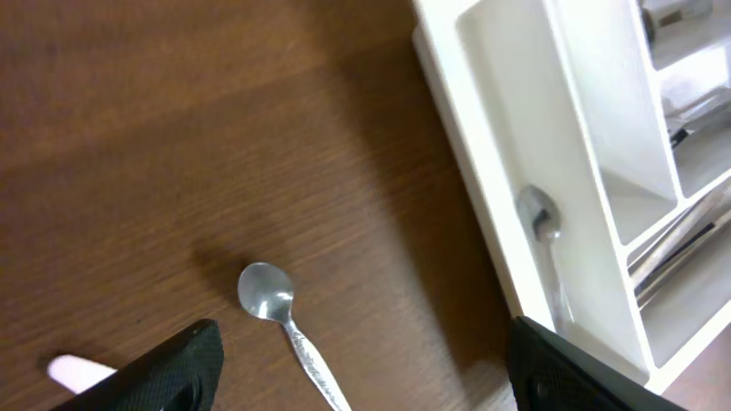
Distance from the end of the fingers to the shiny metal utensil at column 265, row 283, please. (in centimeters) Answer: The fingertips are 12.3 cm from the shiny metal utensil at column 265, row 283.
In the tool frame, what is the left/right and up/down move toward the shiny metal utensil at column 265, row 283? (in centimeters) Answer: In the end effector's frame, pointing the fingers straight at the shiny metal utensil at column 265, row 283 calls for a shift of 5.5 cm left and 5.6 cm down.
